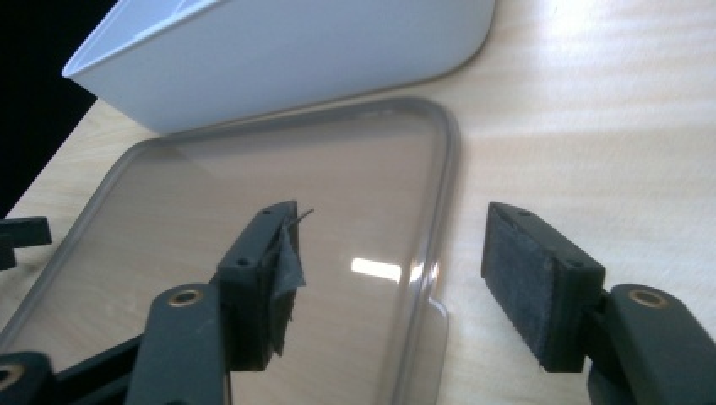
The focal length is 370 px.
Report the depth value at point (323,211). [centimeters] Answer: 18.5 cm
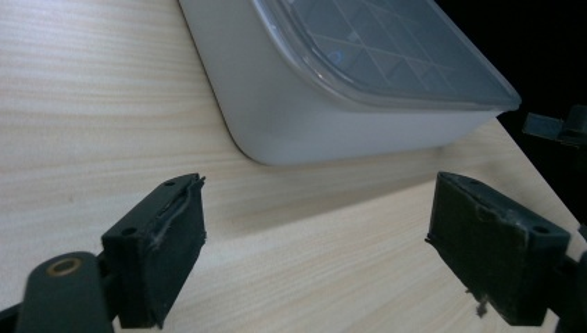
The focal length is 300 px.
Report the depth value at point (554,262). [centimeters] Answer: 6.4 cm
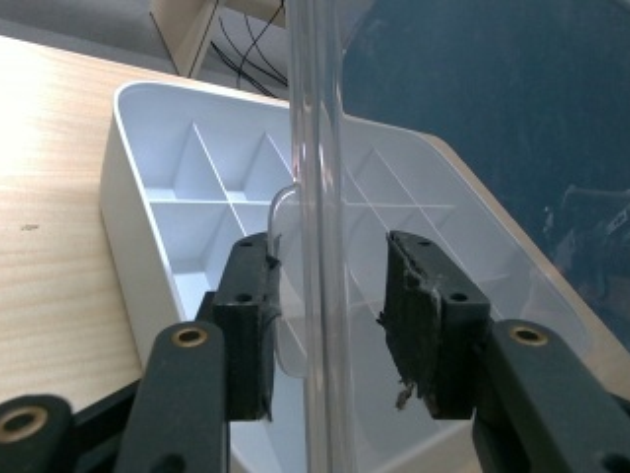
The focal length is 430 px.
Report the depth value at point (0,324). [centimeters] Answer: 19.6 cm
